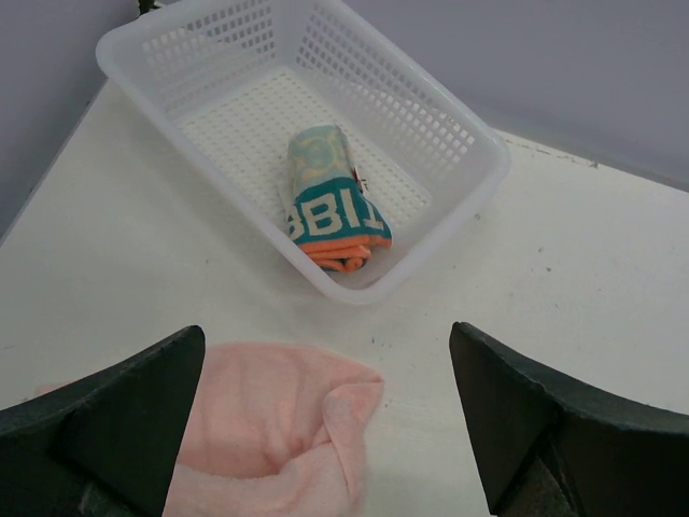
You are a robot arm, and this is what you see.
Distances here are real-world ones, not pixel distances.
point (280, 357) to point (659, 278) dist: 502 mm.
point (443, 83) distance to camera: 582 mm.
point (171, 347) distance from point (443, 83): 566 mm.
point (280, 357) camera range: 391 mm.
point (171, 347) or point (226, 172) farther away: Point (226, 172).
